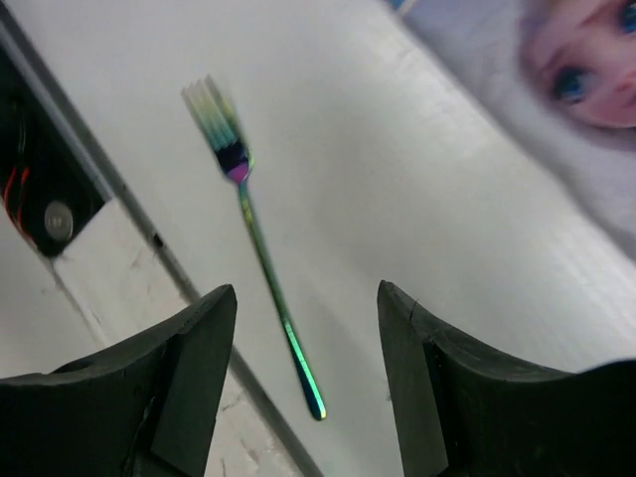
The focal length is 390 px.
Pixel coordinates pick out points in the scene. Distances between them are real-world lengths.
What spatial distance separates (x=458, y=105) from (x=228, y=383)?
8.32 inches

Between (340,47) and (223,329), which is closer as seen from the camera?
(223,329)

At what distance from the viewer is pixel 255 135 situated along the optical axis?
9.09 inches

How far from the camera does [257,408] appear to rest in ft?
0.817

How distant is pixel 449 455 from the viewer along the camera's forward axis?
0.068m

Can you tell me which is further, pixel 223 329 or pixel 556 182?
pixel 556 182

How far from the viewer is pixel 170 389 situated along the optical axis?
0.275ft

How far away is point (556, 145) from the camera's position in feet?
0.565

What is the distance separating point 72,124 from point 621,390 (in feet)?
1.108

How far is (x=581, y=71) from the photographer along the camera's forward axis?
166 millimetres

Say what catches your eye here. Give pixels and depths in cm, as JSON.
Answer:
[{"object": "dinner table", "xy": [397, 149], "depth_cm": 20.4}, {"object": "fork", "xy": [260, 253], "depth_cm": 23.8}]

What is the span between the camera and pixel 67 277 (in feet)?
0.977

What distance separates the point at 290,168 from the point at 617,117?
15.5 cm

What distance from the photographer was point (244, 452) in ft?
0.810

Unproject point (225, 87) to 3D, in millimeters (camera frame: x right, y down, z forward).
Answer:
(-57, -92, 234)

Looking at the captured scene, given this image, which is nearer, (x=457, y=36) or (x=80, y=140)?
(x=457, y=36)

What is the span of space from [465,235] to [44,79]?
12.38 inches

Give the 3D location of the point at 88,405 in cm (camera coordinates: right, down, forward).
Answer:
(-3.3, 2.3, 5.5)
